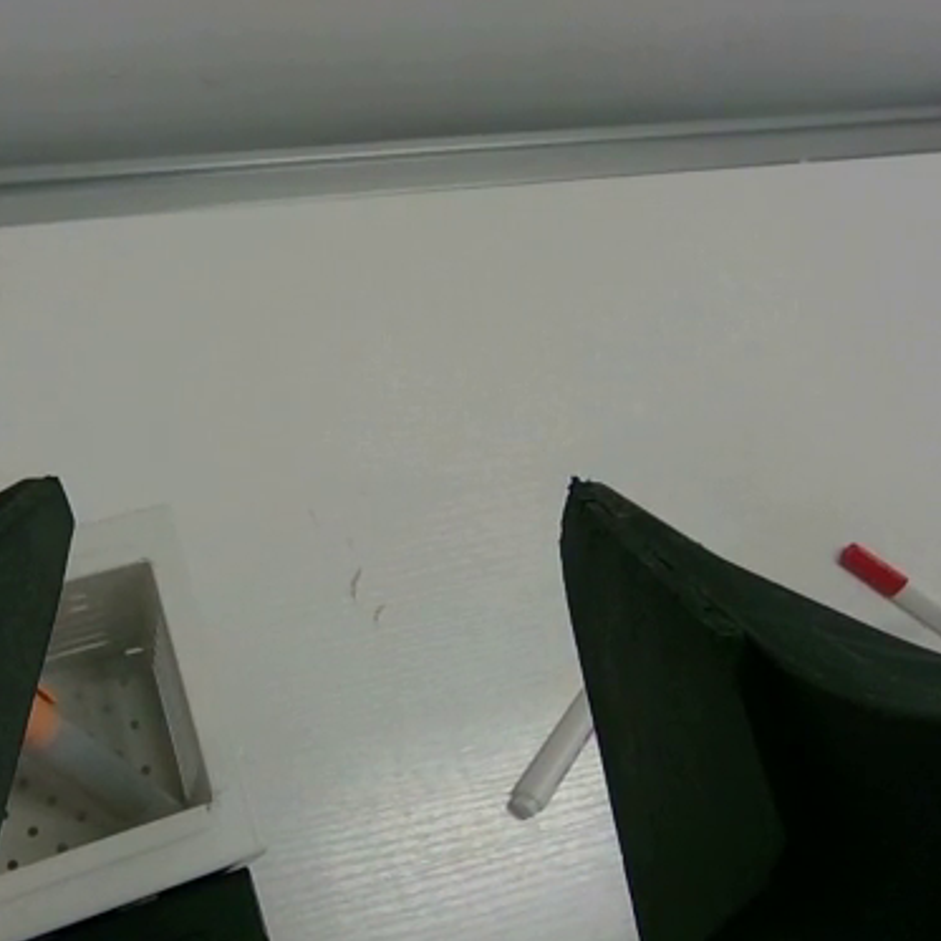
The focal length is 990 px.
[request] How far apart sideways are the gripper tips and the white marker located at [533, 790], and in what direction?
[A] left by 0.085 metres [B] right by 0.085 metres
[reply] [B] right by 0.085 metres
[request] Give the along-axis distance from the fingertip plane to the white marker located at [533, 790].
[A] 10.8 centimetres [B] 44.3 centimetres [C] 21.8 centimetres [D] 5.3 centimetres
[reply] [D] 5.3 centimetres
